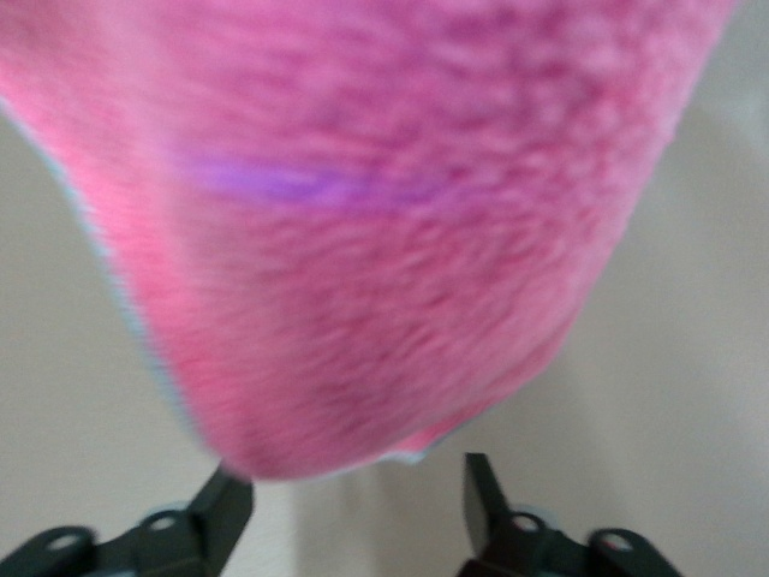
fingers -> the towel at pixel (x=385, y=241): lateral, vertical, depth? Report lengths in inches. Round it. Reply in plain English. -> Approximately 0 inches right, 3 inches up and 2 inches back.
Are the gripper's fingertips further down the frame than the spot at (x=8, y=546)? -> No.
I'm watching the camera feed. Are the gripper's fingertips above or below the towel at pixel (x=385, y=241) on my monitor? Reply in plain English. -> In the camera image, the gripper's fingertips are below the towel at pixel (x=385, y=241).
